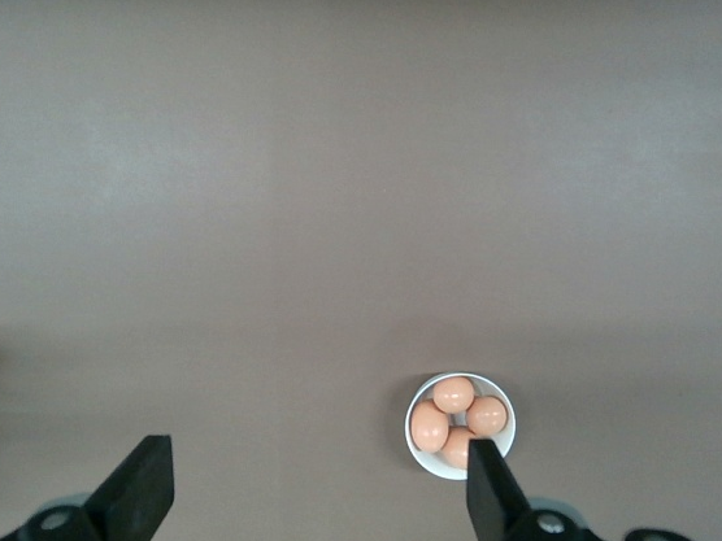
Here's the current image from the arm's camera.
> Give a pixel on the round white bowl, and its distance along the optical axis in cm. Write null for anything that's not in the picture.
(x=412, y=406), 55.2 centimeters
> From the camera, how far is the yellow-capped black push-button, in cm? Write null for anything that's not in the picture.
null
